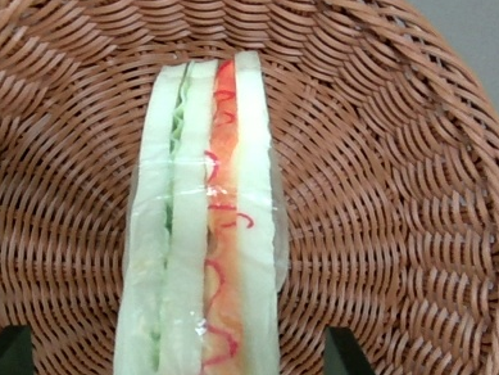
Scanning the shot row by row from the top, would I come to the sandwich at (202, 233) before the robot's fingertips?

yes

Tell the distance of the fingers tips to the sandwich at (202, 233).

around 0.035 metres

